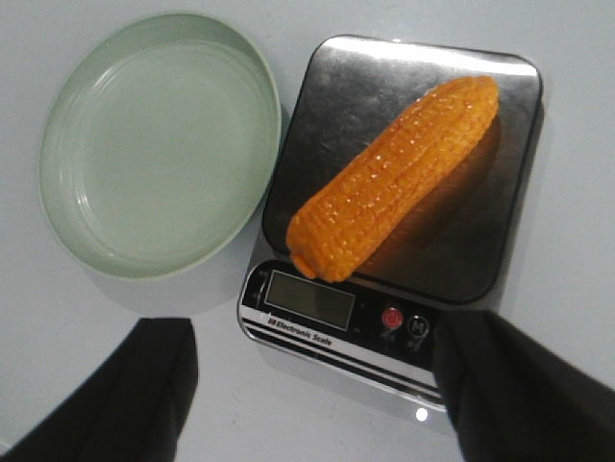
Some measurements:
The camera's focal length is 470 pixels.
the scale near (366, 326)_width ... 0.139 metres
